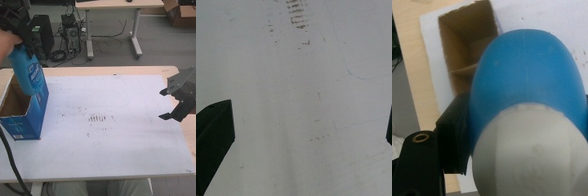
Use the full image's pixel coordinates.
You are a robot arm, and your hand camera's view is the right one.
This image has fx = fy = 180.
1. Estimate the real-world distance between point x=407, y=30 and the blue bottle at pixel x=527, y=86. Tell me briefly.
They're about 562 millimetres apart.
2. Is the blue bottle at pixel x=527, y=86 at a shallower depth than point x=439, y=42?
yes
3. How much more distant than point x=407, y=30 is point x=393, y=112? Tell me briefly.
Roughly 792 millimetres.
